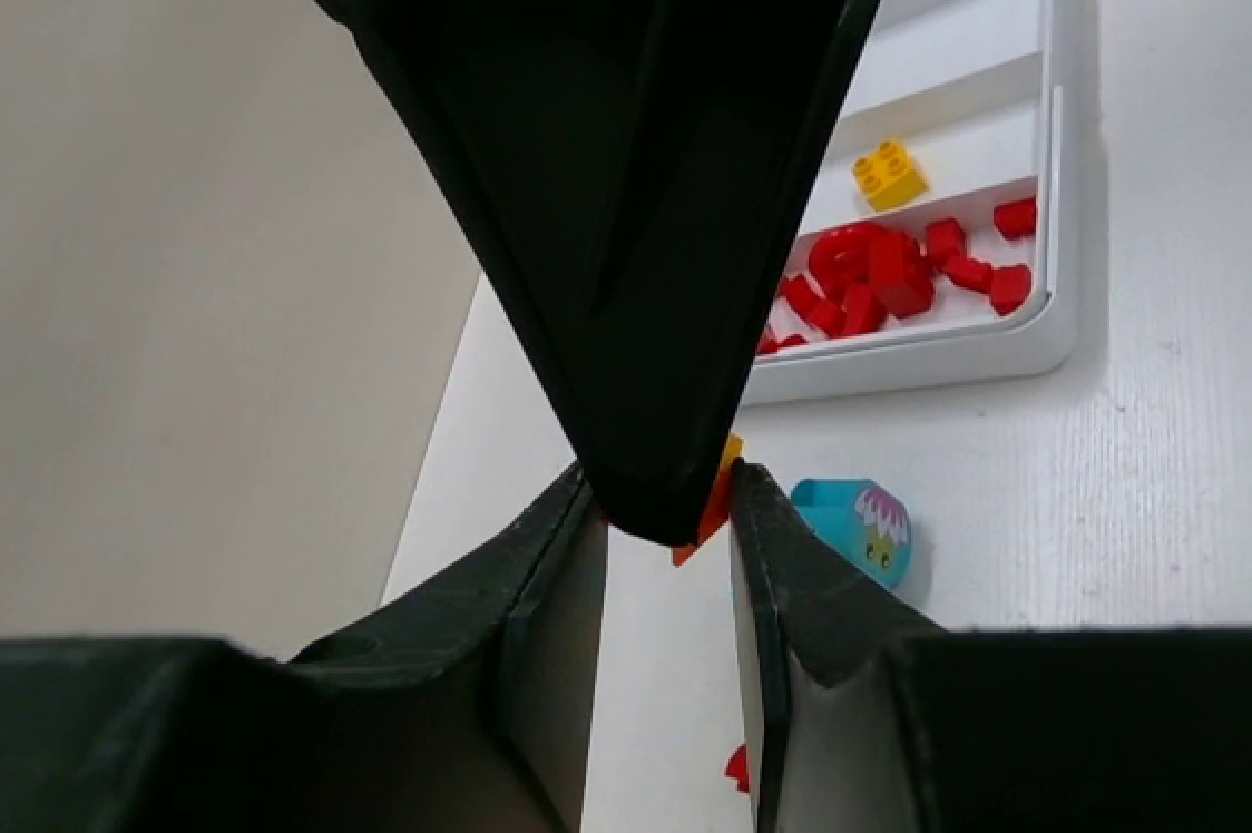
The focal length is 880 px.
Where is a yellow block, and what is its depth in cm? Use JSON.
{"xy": [887, 174], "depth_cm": 48.6}
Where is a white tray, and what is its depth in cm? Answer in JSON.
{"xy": [967, 74], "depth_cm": 47.0}
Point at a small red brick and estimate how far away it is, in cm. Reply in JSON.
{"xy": [1012, 283], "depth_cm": 40.9}
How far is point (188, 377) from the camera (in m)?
0.555
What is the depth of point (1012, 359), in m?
0.402
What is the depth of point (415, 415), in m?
0.692
